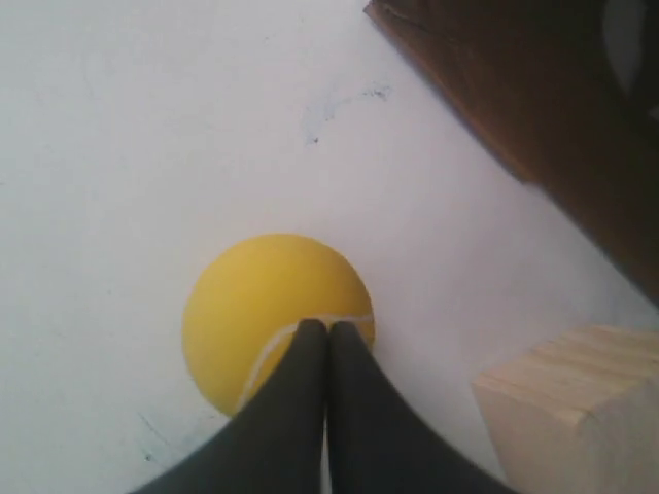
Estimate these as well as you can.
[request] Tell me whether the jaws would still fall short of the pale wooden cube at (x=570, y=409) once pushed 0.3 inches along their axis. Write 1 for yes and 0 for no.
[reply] 1
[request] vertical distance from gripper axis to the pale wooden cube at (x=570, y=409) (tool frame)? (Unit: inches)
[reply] Target offset 1.2 inches down.
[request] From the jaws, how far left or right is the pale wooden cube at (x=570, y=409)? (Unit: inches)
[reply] It comes to 2.8 inches to the right.
